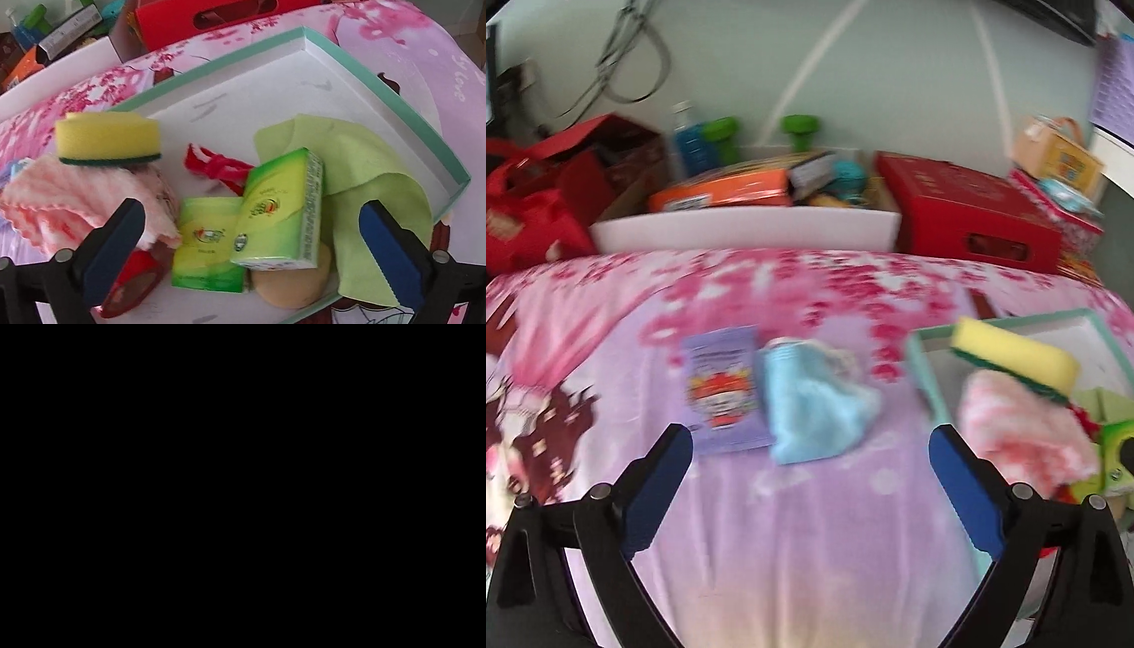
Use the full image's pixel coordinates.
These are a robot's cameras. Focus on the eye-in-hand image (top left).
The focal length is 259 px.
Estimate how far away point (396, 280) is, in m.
0.066
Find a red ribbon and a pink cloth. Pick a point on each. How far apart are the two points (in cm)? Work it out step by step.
Red ribbon: at (216, 165), depth ~ 18.2 cm
Pink cloth: at (77, 203), depth ~ 13.1 cm
Gap in the image plane ~ 8.7 cm
Depth gap = 18.2 - 13.1 = 5.1 cm
Straight-line distance = sqrt(gap in the image plane**2 + depth gap**2) = sqrt(8.7**2 + 5.1**2) = 10.1 cm
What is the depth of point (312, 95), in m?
0.242
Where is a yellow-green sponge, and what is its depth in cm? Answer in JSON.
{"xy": [107, 137], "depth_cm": 14.3}
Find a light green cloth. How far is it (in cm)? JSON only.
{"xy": [367, 178], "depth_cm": 11.4}
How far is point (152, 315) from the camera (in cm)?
13.7
